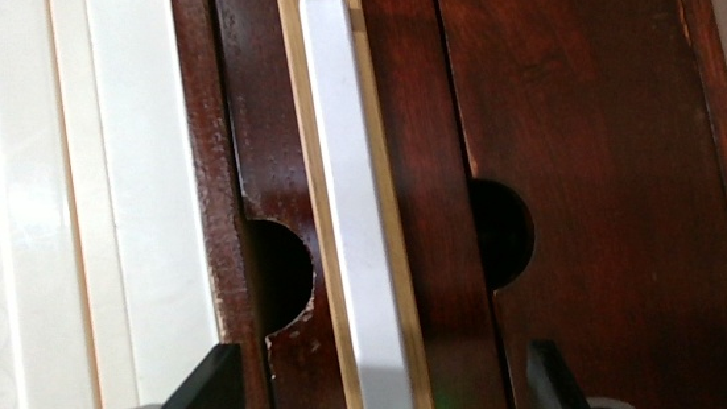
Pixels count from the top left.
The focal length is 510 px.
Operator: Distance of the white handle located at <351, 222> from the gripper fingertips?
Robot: 1.5 in
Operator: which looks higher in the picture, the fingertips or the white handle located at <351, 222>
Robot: the white handle located at <351, 222>
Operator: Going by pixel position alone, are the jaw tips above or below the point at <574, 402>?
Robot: above
